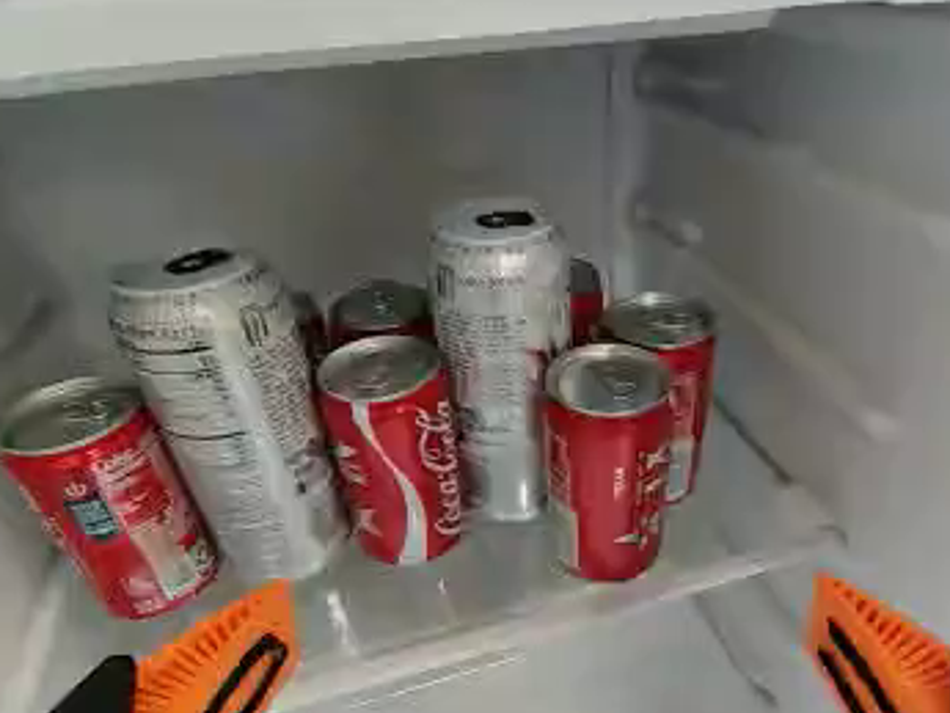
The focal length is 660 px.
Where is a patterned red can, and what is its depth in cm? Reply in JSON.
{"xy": [81, 450], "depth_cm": 25.6}
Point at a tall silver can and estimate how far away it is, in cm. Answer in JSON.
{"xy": [205, 326], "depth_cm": 24.2}
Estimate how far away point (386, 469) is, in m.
0.295
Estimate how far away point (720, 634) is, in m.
0.490
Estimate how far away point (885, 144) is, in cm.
26.0
